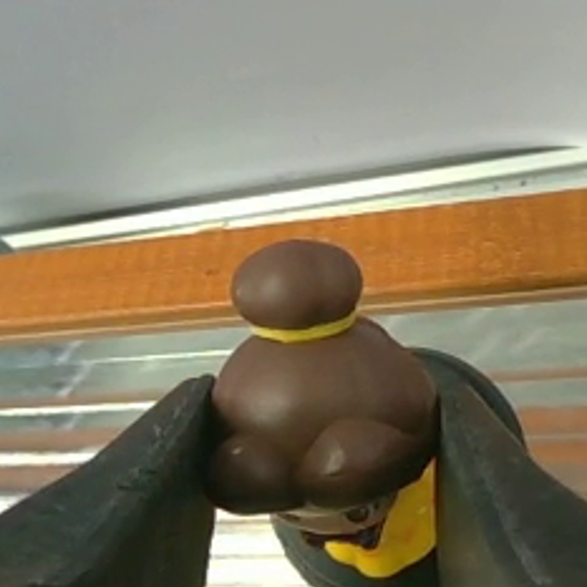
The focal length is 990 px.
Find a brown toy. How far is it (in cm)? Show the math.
Pixel: (326, 406)
Opposite edges: (218, 378), (437, 416)
Size in pixels = sqrt((437 - 218)^2 + (416 - 378)^2) = 222 px
Real size ≈ 2.9 cm
Depth = focal length * real size / size in pixels = 990 * 2.9 / 222 = 12.9 cm
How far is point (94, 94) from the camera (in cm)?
47.7
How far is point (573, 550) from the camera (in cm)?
8.4
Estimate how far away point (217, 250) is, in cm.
20.2
